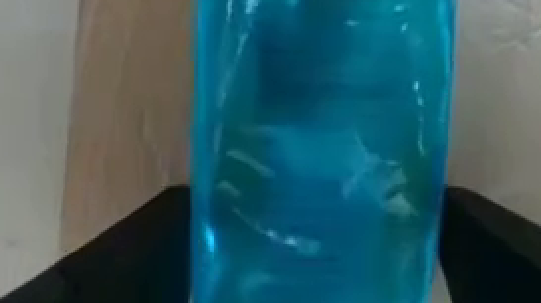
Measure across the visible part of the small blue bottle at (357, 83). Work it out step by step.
Real span ~ 3.2 cm
Endpoints: (195, 77), (451, 88)
Span in pixels = sqrt((451 - 195)**2 + (88 - 77)**2) = 256 px
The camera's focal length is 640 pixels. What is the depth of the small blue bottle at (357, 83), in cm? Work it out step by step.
Depth = focal length * real span / span in pixels = 640 * 3.2 / 256 = 8.0 cm
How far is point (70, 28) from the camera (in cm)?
9.5
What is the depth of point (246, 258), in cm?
8.2
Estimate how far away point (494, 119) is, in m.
0.096
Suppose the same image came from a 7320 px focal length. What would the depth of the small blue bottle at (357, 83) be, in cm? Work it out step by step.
Depth = focal length * real span / span in pixels = 7320 * 3.2 / 256 = 91.5 cm
